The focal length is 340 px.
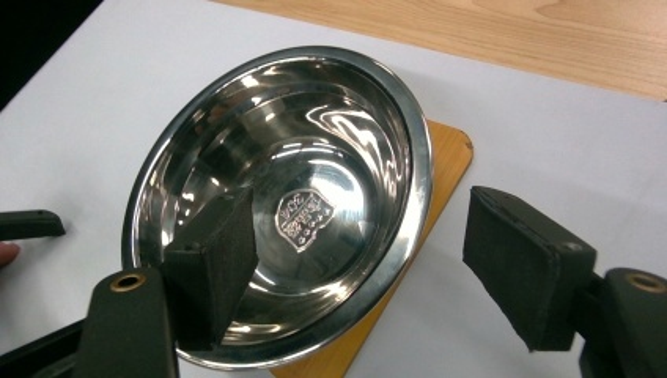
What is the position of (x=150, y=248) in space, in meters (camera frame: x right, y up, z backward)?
(-0.080, -0.026, -0.150)

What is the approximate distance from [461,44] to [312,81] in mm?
116

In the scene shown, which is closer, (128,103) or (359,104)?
(359,104)

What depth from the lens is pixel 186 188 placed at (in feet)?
0.567

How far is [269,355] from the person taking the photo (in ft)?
0.342

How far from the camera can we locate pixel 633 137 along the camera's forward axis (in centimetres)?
14.0

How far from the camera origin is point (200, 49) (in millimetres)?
286

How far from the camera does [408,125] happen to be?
0.397 feet

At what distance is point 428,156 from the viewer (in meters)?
0.113

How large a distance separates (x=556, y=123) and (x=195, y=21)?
0.990 feet

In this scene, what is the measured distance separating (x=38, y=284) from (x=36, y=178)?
4.37 inches

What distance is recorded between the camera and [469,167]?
15.9 cm

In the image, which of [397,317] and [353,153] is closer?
[397,317]

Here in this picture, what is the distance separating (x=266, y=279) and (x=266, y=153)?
6.6cm

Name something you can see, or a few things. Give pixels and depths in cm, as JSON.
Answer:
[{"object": "white counter", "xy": [567, 158], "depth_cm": 14.6}, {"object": "bowl", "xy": [291, 196], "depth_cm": 18.1}]

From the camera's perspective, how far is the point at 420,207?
0.350ft

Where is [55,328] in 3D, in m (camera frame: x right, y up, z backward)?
(-0.173, -0.087, -0.212)

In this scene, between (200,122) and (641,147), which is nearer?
(641,147)
